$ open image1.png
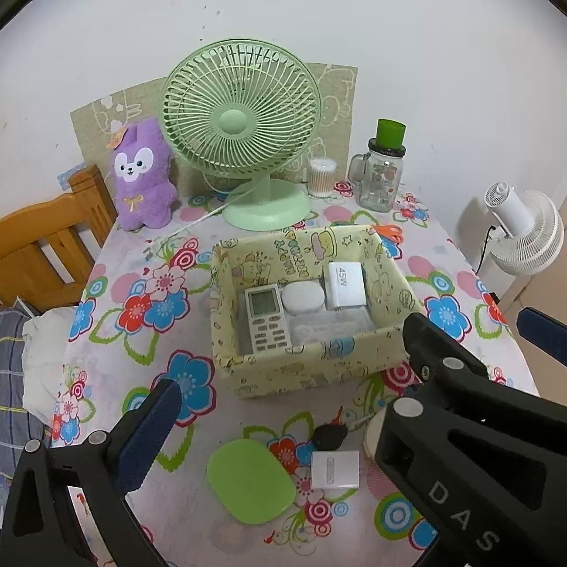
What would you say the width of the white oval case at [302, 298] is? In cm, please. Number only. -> 5.5
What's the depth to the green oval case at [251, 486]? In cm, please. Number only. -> 21.9
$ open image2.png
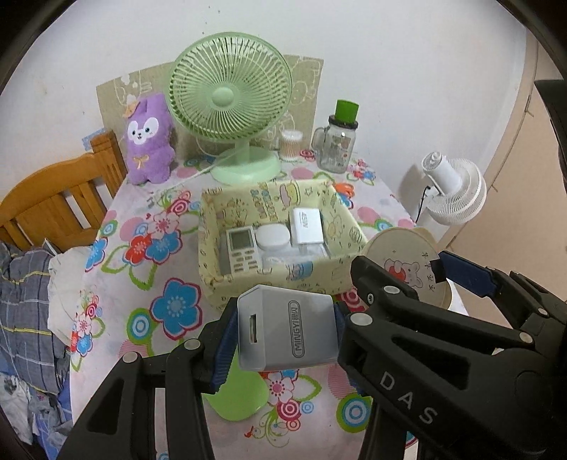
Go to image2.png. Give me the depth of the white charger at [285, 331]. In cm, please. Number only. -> 8.8
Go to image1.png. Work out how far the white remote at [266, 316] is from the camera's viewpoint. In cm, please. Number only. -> 31.7
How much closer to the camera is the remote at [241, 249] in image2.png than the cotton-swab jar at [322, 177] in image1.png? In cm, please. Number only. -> 17.6
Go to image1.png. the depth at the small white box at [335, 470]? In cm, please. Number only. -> 21.6
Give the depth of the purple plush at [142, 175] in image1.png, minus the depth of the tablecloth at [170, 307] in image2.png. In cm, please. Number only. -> 12.3
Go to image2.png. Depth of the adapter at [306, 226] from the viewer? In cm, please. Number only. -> 33.5
